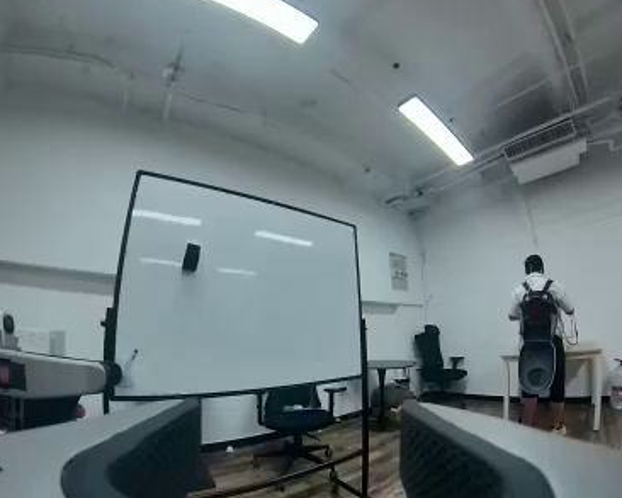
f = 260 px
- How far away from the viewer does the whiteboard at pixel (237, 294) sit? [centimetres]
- 105.1 cm.
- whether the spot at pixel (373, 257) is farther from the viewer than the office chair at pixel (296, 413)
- Yes.
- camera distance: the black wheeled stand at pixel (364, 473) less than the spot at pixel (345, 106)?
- Yes.
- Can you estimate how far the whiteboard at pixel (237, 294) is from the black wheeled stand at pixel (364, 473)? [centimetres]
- 132.5 cm.
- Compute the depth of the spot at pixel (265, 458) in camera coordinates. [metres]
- 1.814 m.
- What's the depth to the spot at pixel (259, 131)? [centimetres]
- 280.6 cm.
